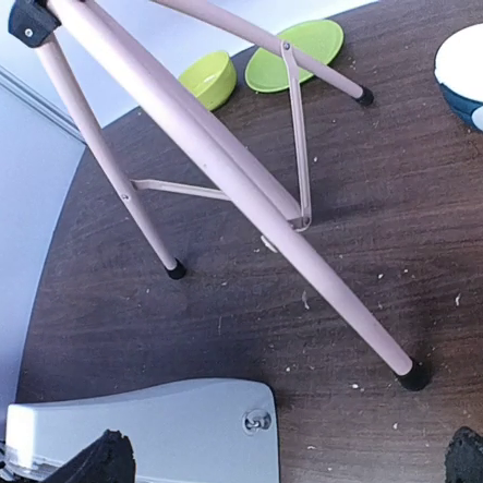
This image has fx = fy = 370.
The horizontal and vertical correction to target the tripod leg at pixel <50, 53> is 13 centimetres left and 13 centimetres up.
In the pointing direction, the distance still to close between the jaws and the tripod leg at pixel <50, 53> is 12 centimetres.
